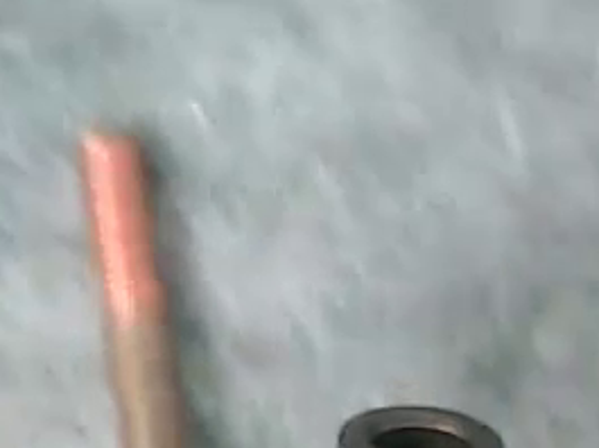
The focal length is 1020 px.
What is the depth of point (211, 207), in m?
0.16
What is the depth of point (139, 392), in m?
0.15
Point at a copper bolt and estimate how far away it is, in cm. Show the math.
Pixel: (111, 170)
Endpoints: (109, 368), (175, 363)
Size in the image = √((175 − 109)² + (368 − 363)²) = 66 px
True size ≈ 1.0 cm
Distance from the camera = focal length × true size ÷ size in the image = 1020 × 1.0 ÷ 66 = 15.5 cm
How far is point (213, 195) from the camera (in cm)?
16.1
